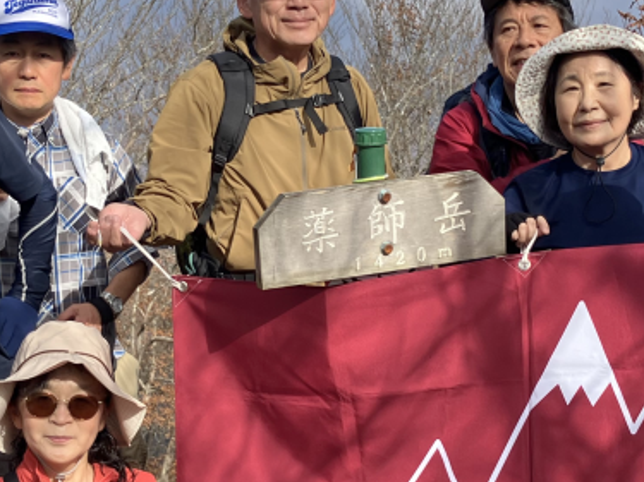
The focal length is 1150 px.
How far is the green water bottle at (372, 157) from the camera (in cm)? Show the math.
Edge pixels: (369, 126), (370, 181)
True size ~ 14.9 cm
Size in the image = sqrt((370 - 369)**2 + (181 - 126)**2) = 55 px
Distance from the camera = focal length * true size / size in the image = 1150 * 14.9 / 55 = 311.5 cm
